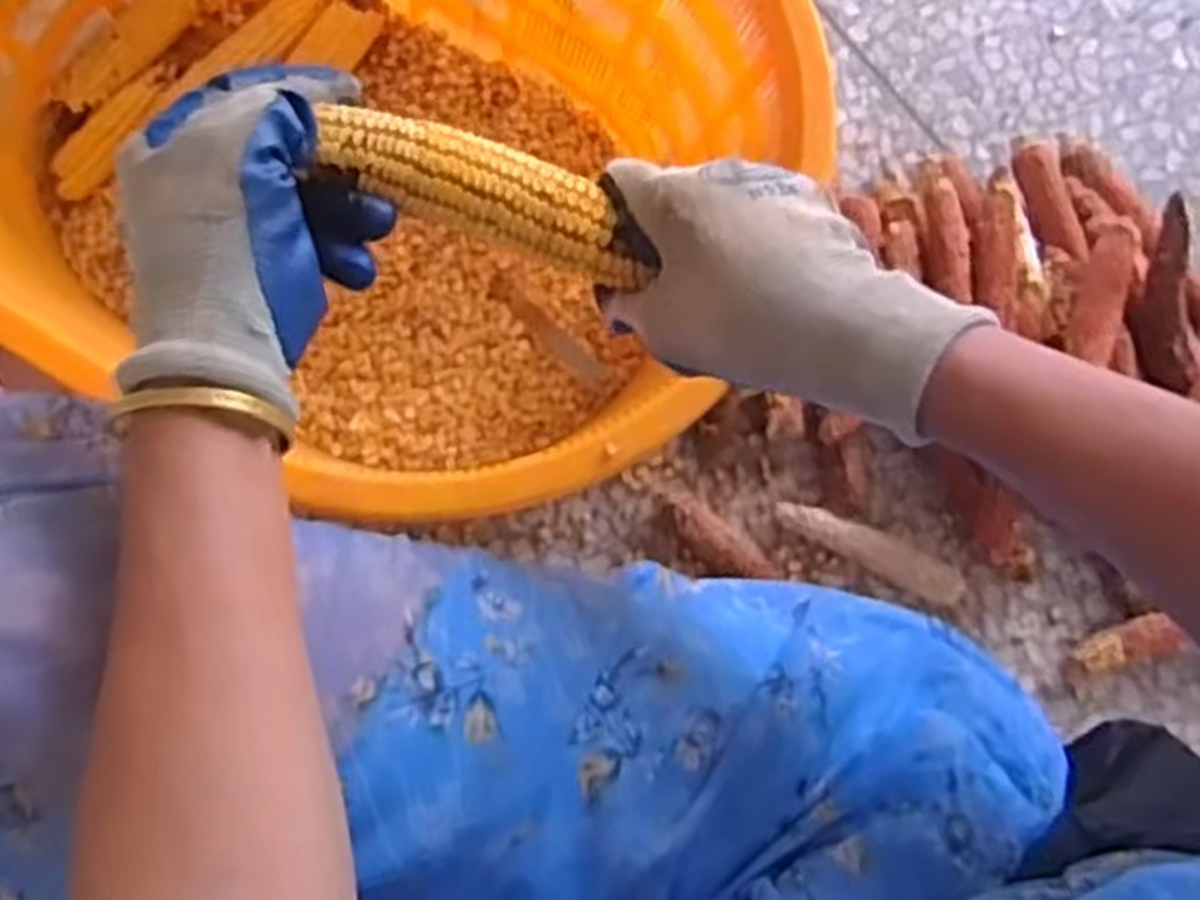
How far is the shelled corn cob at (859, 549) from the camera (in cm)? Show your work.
Endpoints: (779, 502), (965, 601)
Actual span: about 16.5 cm
Apparent span = sqrt((965 - 779)^2 + (601 - 502)^2) = 211 px
Focal length: about 1160 px
Depth = focal length * actual span / apparent span = 1160 * 16.5 / 211 = 90.7 cm
